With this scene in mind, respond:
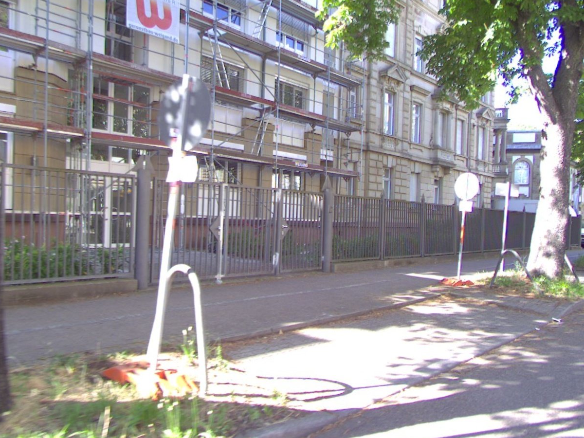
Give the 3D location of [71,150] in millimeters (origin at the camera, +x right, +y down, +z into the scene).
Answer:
(-6354, -1913, 13354)

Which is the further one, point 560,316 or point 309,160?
point 309,160

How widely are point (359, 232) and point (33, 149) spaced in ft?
29.4

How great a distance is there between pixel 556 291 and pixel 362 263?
14.8 ft

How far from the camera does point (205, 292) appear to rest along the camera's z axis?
8.23 metres

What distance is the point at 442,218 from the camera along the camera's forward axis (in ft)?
56.9

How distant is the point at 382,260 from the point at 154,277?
7606mm

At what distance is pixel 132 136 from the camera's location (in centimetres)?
1504

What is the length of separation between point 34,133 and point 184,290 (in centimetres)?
677

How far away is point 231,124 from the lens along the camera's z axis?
17874 millimetres

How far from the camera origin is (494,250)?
814 inches

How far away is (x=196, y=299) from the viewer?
750cm

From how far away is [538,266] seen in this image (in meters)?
11.8

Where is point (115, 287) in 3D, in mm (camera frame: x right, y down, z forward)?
(-2929, 1096, 7751)

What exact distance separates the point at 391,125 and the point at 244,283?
62.9 ft

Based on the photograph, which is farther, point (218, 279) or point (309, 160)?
point (309, 160)

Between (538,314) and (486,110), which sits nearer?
(538,314)

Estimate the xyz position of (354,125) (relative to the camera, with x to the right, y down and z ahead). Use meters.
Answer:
(2.68, -3.93, 21.66)

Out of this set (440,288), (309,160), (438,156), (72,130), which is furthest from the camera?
(438,156)

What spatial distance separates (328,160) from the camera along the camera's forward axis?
20.1 meters

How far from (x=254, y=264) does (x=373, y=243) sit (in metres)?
3.94

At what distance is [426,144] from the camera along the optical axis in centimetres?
2894

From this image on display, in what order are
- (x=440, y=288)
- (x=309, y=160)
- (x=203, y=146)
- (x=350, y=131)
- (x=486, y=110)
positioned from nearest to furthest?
(x=440, y=288) → (x=203, y=146) → (x=309, y=160) → (x=350, y=131) → (x=486, y=110)
